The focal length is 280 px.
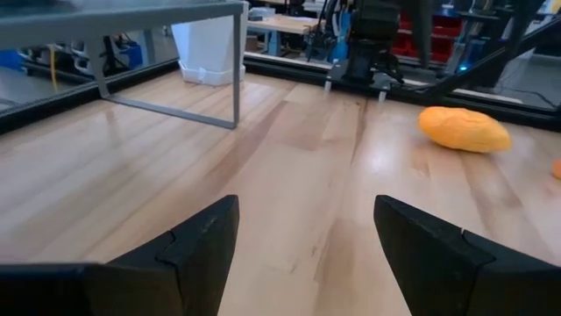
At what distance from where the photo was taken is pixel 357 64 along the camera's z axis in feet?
1.793

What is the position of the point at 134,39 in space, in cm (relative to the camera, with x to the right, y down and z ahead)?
(-161.5, -131.1, 306.2)

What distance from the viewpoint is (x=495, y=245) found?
66 millimetres

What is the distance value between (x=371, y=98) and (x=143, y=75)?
42.6 centimetres

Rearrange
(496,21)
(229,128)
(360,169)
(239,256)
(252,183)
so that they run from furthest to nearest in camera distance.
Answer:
1. (496,21)
2. (229,128)
3. (360,169)
4. (252,183)
5. (239,256)

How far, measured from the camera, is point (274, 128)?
399 millimetres

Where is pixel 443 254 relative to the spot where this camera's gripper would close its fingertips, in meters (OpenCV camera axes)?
(0.029, 0.003, -0.042)

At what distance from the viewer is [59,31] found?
0.469ft

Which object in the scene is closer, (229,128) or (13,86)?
(229,128)

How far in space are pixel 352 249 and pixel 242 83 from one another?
416 millimetres

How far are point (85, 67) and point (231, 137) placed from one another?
284.6cm

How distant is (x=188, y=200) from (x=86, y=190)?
0.094 meters

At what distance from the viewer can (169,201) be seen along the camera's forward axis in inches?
10.00

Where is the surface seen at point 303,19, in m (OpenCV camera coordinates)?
(0.156, -1.049, 2.108)

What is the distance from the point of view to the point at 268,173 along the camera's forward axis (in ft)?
1.003

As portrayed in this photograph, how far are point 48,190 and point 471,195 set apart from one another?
0.417 metres

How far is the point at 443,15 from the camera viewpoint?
3419mm

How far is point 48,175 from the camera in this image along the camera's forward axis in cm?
26.8

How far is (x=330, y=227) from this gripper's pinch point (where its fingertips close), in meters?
0.145

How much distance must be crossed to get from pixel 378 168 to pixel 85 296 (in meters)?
0.327

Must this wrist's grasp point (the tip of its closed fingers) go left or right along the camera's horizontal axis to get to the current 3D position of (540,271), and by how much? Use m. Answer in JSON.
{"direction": "right", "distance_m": 0.032}

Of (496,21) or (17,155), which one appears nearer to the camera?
(17,155)

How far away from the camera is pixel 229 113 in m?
0.425

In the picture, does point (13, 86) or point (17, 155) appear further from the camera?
point (13, 86)

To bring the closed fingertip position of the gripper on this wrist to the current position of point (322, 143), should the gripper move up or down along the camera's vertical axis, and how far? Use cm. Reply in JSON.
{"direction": "up", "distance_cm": 4.1}

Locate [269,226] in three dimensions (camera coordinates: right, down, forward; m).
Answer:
(-0.011, 0.055, 0.240)

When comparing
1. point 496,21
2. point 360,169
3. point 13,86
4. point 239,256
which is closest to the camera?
point 239,256
